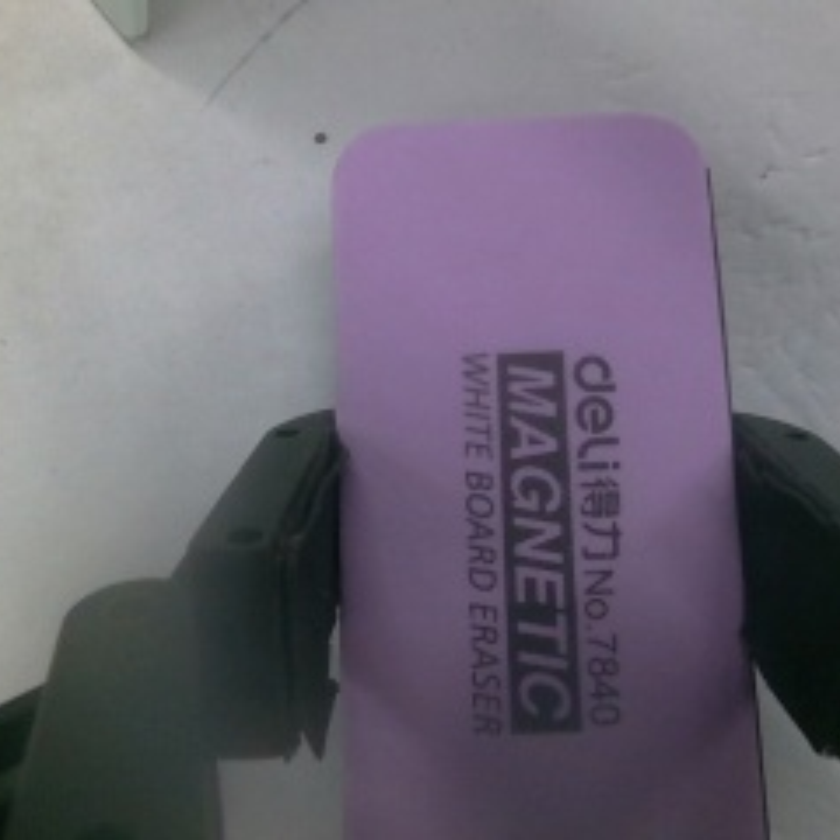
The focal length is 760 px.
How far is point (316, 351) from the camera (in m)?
0.126
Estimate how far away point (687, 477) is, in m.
0.080
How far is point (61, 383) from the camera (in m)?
0.125
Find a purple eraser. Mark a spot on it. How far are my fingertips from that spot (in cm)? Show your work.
Where the fingertips would meet: pixel (524, 463), depth ≈ 11.2 cm
Purple eraser: pixel (551, 684), depth ≈ 7.8 cm
Ahead = object depth − fingertip depth = 7.8 − 11.2 = -3.4 cm
Right of the fingertips ≈ 0.0 cm
Down from the fingertips ≈ 2.1 cm
Distance = √(ahead² + right² + down²) = √((-3.4)² + 0.0² + 2.1²) = 4.0 cm
